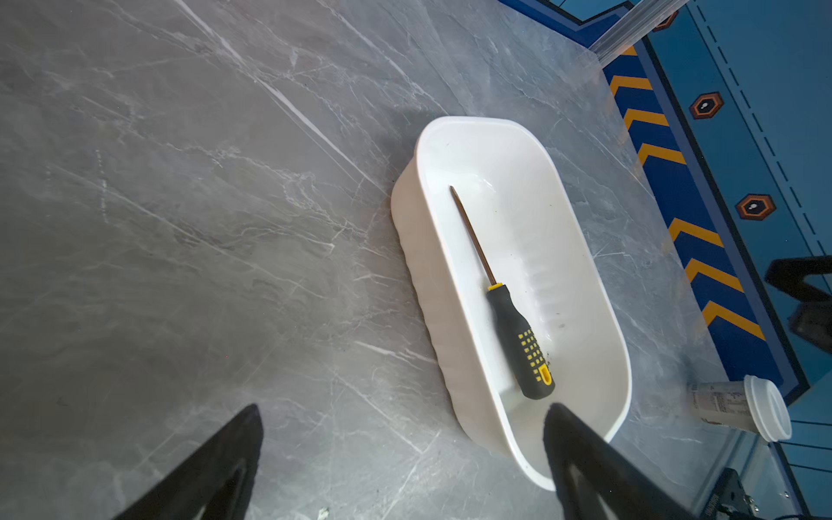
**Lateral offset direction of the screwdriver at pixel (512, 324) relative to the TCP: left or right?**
Right, no doubt.

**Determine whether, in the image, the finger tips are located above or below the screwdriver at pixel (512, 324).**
In the image, the finger tips are below the screwdriver at pixel (512, 324).

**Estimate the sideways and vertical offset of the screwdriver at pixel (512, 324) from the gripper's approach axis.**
The gripper should go 93mm to the right and 75mm down.

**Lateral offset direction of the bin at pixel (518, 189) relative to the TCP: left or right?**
Right, no doubt.

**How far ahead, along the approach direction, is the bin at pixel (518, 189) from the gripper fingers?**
Approx. 234mm.

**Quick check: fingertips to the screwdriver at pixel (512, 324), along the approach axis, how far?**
Approx. 139mm.

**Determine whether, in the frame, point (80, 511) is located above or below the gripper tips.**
In the frame, point (80, 511) is below the gripper tips.

